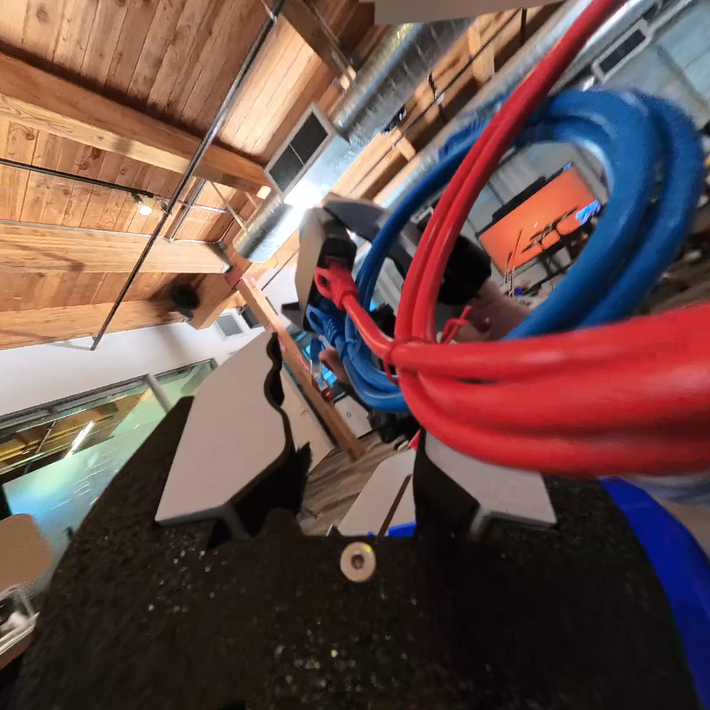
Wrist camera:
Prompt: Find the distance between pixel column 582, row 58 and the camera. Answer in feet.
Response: 13.4 feet

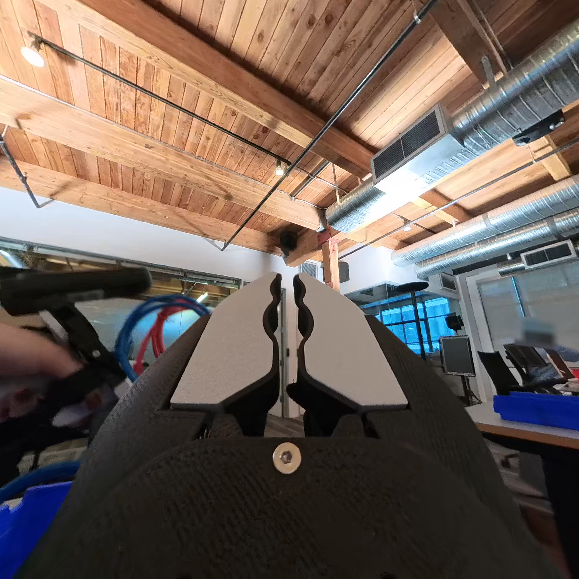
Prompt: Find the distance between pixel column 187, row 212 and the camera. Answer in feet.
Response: 13.5 feet

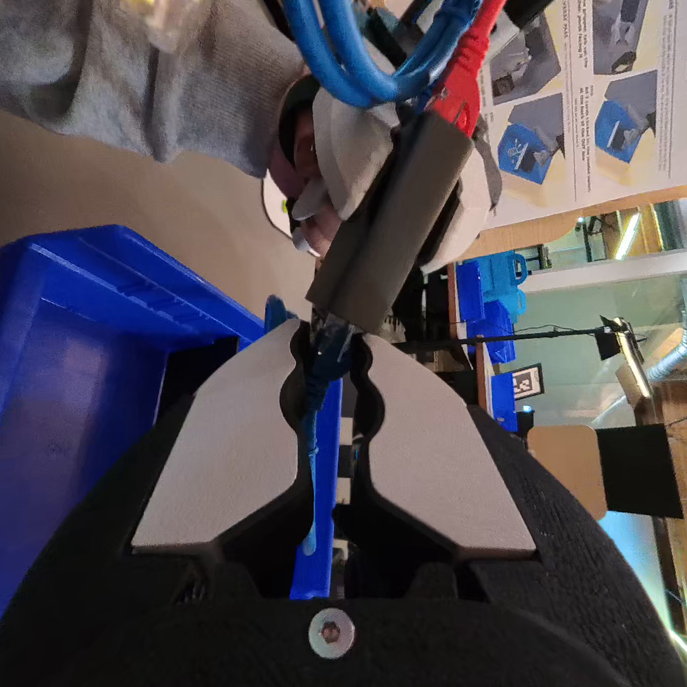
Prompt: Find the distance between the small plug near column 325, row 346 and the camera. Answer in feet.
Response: 0.4 feet

